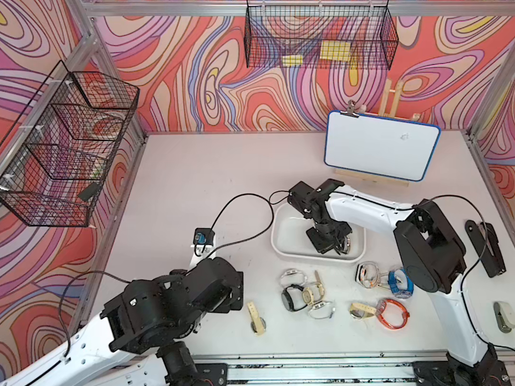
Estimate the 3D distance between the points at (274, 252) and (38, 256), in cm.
53.5
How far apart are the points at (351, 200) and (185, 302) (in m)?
0.340
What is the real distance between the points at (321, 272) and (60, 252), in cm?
64.6
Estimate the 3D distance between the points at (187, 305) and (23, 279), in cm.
48.0
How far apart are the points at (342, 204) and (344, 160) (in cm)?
40.6
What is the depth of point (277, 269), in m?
0.926
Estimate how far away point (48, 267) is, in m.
0.813
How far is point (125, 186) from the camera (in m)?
1.147
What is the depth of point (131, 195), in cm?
107.2
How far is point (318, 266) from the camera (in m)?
0.908
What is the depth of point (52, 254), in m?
0.829
